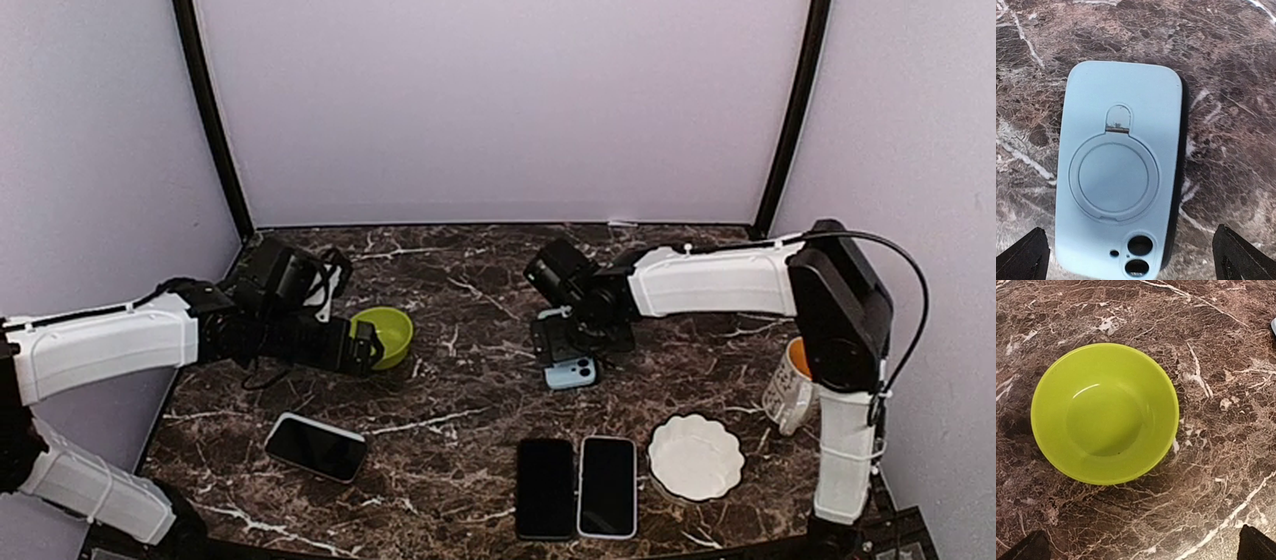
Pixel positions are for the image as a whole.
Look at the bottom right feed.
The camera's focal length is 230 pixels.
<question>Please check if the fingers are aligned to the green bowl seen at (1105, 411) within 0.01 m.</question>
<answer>nope</answer>
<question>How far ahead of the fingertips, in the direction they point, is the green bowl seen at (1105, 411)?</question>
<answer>13.2 cm</answer>
